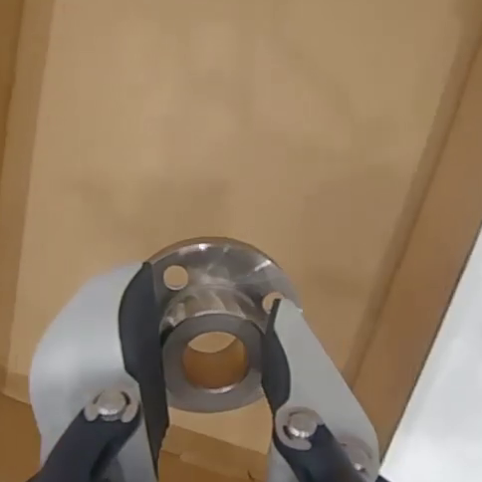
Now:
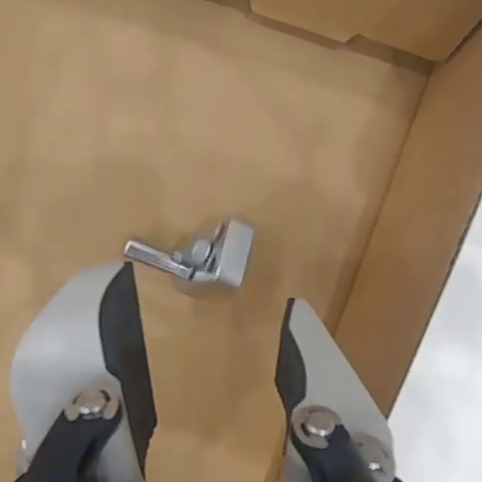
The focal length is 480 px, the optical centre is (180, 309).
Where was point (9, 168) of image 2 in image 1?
[123, 31]
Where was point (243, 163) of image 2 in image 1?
[344, 11]
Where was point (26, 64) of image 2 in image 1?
out of view
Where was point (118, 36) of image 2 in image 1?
out of view
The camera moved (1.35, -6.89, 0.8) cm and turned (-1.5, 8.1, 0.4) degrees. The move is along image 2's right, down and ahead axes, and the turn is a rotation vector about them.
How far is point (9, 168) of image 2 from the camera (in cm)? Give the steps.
In image 1: (123, 31)
Lens distortion: too large to triangulate
Estimated depth: about 18.5 cm
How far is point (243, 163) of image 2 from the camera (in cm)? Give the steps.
In image 1: (344, 11)
Lens distortion: too large to triangulate
Estimated depth: about 18.4 cm
